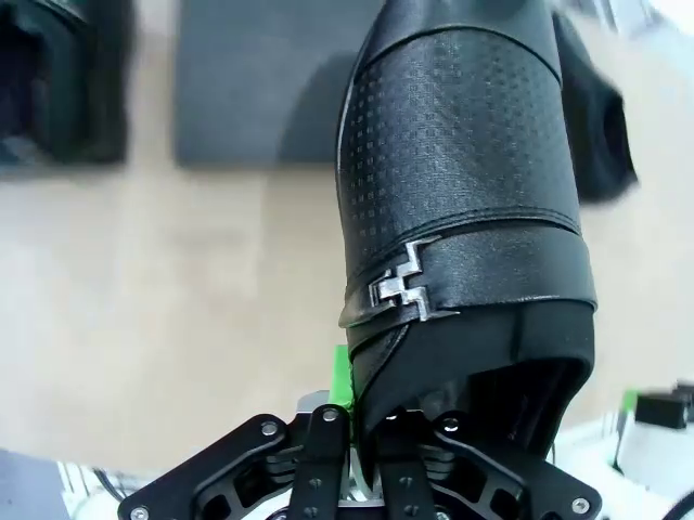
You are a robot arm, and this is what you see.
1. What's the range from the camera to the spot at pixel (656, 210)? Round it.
roughly 0.47 meters
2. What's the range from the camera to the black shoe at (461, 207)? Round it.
roughly 0.09 meters
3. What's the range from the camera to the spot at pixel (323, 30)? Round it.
roughly 0.28 meters
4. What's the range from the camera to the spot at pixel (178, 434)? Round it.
roughly 0.35 meters
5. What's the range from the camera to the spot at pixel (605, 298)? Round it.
roughly 0.45 meters
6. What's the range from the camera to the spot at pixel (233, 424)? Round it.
roughly 0.36 meters
